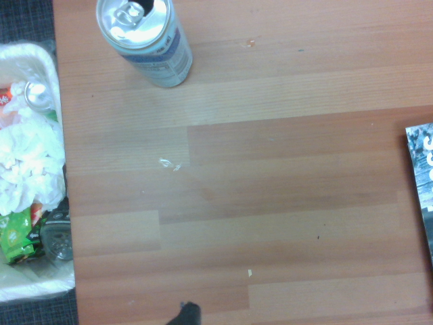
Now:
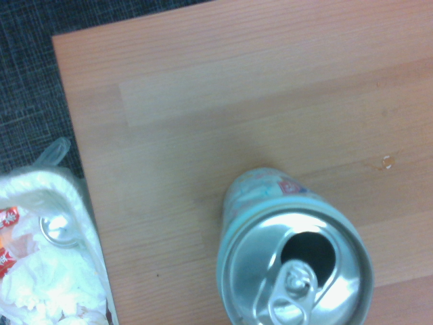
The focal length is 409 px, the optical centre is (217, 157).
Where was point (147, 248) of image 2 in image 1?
[88, 77]
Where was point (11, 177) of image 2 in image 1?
[11, 43]
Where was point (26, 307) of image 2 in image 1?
[4, 165]
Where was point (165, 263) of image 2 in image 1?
[98, 89]
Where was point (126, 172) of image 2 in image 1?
[82, 26]
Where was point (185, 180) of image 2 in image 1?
hidden
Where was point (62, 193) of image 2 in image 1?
[42, 59]
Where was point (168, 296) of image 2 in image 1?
[97, 112]
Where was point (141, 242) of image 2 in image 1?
[85, 73]
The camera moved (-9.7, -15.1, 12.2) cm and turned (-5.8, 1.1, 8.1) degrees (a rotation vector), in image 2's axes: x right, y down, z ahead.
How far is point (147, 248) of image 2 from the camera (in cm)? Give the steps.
Match in image 1: (88, 77)
Lens distortion: small
With the camera's turn undone = (88, 77) rotated by (5.8, -1.1, -8.1) degrees = (63, 53)
Disparity in y = 53 - 248 = -195 px
Pixels from centre = 53 - 157 = -104 px
Depth = (focal length * move down - pixels from centre * move ahead) / disparity = (409 * (-15.1) - (-104) * 12.2) / (-195) = (-6175.9 - (-1268.8)) / (-195) = -4907.1 / (-195) = 25.2 cm
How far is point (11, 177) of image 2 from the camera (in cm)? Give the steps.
Match in image 1: (11, 43)
Lens distortion: small
With the camera's turn undone = (11, 43) rotated by (5.8, -1.1, -8.1) degrees = (-23, 28)
Disparity in y = 28 - 177 = -149 px
Pixels from centre = 28 - 157 = -129 px
Depth = (focal length * move down - pixels from centre * move ahead) / disparity = (409 * (-15.1) - (-129) * 12.2) / (-149) = (-6175.9 - (-1573.8)) / (-149) = -4602.1 / (-149) = 30.9 cm
